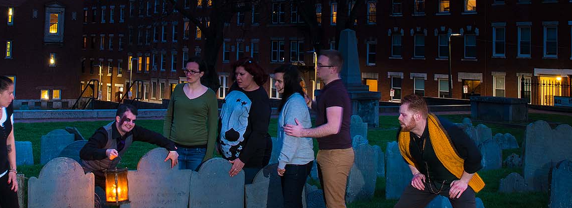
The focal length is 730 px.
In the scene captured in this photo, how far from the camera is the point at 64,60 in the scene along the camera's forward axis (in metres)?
64.1

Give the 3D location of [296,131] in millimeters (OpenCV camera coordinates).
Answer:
(91, 237, 6398)

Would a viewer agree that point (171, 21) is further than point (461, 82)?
Yes

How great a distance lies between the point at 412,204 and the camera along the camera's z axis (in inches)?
254

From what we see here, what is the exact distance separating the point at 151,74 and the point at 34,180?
6537cm

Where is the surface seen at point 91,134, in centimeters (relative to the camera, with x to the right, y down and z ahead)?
(-568, 88, 2105)

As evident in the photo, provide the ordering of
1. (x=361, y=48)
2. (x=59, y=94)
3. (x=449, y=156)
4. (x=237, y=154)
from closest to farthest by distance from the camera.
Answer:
(x=449, y=156) → (x=237, y=154) → (x=361, y=48) → (x=59, y=94)

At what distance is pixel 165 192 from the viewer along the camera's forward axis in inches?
281

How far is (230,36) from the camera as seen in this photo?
60.9 metres

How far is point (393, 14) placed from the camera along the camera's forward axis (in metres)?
49.1

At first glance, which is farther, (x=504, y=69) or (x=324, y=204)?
(x=504, y=69)

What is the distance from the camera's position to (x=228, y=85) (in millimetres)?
62373

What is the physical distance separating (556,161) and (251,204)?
6.30m

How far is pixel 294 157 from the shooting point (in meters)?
6.68

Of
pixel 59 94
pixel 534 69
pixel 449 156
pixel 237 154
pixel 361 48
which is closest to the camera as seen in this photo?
pixel 449 156

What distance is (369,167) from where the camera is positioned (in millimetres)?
10974

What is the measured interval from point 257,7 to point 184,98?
2925cm

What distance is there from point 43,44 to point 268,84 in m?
20.6

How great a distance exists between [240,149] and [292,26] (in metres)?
47.6

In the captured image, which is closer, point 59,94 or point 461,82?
point 461,82

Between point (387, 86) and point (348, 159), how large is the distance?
43.5 meters

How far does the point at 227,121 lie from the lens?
7701 mm

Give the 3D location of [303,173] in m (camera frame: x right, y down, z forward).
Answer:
(0.16, 0.64, 6.76)
